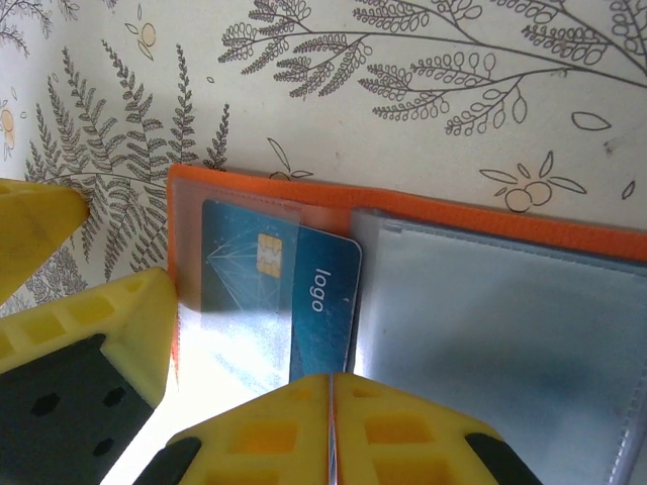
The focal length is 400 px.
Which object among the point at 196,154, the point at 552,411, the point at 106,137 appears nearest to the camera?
the point at 552,411

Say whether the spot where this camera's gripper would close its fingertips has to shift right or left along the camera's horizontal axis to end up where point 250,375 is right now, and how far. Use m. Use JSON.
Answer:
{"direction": "left", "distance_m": 0.026}

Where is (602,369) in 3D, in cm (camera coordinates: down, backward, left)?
(2.5, -7.6, -5.4)

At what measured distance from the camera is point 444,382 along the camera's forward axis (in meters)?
0.094

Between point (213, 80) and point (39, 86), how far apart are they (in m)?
0.114

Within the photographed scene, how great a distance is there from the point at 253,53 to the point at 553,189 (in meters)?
0.085

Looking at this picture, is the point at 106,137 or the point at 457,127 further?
the point at 106,137

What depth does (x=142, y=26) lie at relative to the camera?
134mm

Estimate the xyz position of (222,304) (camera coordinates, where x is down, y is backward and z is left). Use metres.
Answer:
(0.020, -0.129, 0.034)

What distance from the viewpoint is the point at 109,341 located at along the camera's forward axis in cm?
10.0

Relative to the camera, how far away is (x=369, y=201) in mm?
97

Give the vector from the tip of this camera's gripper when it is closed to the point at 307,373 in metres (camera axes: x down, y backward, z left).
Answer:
(0.002, -0.021, 0.007)

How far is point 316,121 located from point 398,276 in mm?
46

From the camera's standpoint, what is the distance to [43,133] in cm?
18.5

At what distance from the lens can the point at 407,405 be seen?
0.238 ft

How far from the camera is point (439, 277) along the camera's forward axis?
8.9cm

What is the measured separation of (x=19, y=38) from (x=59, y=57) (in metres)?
0.034

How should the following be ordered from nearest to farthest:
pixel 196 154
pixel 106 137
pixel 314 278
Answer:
pixel 314 278, pixel 196 154, pixel 106 137

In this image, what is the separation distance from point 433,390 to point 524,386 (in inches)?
0.82

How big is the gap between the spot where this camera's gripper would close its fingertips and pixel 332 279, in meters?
0.028

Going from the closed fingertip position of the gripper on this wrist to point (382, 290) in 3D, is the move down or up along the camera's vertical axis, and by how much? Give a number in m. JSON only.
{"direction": "up", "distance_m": 0.024}

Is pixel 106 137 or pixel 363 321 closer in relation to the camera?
pixel 363 321

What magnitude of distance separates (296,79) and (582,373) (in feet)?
0.313

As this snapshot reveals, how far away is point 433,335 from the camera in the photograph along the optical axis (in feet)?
0.304

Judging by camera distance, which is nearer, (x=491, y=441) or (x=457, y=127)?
(x=491, y=441)

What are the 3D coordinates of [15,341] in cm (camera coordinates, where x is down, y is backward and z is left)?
(2.4, -9.5, 7.6)

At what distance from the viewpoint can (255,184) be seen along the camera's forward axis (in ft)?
0.369
